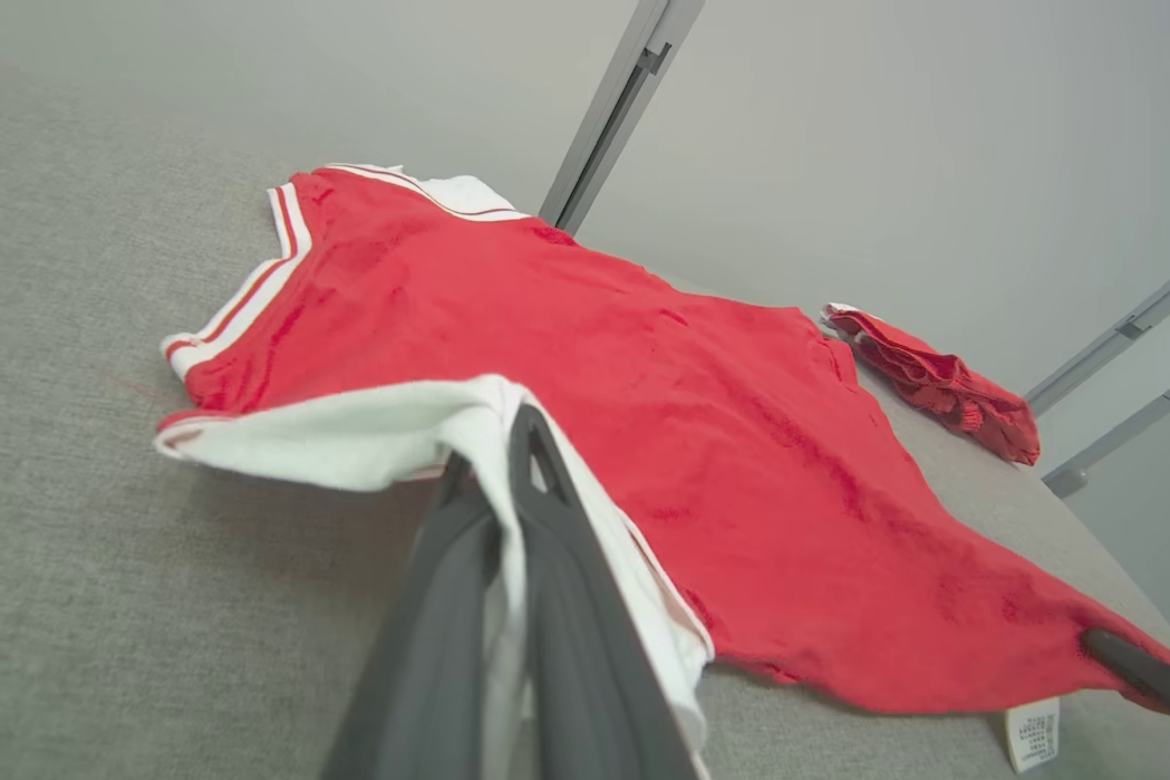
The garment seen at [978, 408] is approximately 5.0cm in width.
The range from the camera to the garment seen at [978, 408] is 46.1cm.
